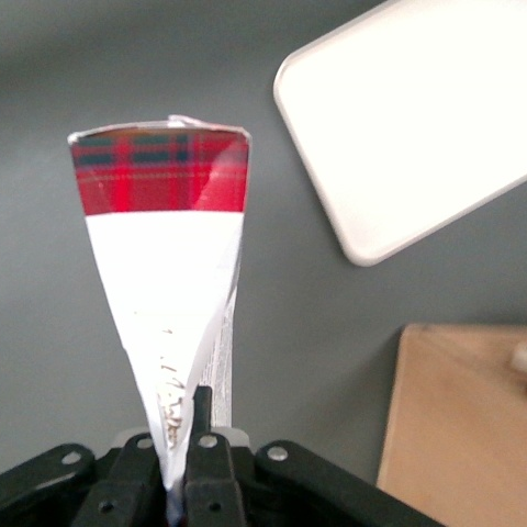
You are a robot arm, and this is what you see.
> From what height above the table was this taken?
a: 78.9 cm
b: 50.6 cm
b
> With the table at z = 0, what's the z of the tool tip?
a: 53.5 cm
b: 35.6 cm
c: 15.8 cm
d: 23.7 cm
b
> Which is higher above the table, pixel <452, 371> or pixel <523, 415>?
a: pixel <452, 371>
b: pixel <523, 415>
b
